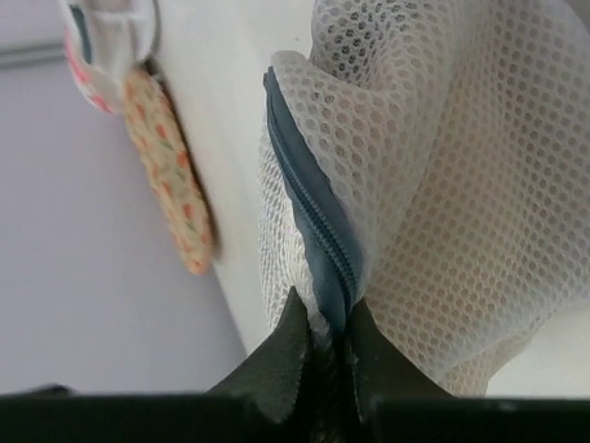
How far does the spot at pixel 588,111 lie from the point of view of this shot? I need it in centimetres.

14.4 centimetres

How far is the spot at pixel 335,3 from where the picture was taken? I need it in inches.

5.5 inches

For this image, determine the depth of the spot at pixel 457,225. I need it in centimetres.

14.7 centimetres

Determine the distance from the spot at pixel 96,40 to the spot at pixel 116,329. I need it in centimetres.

43.3 centimetres

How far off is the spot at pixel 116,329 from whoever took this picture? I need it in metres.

0.822 metres

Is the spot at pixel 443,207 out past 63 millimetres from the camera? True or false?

true

